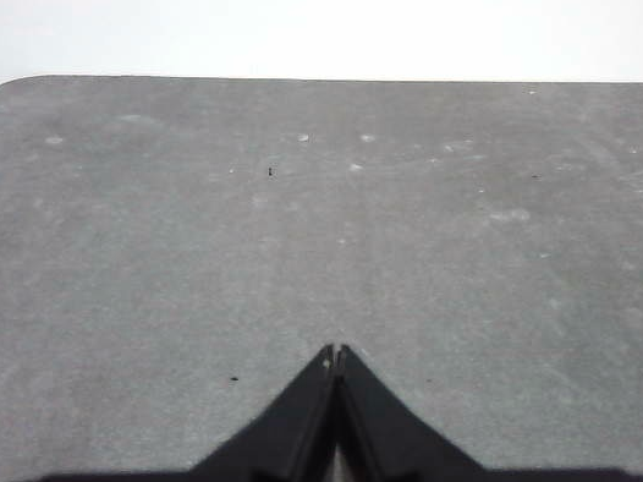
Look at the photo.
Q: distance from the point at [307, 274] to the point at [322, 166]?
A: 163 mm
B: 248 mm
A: A
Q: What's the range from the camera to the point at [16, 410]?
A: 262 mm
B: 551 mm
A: A
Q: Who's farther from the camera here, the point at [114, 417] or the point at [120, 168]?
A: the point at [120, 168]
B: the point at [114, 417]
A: A
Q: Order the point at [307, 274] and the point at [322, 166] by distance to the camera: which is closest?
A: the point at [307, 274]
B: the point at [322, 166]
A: A
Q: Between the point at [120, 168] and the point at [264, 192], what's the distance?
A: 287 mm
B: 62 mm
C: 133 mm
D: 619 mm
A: C
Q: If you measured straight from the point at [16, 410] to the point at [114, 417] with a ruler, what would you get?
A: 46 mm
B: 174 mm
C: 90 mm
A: A
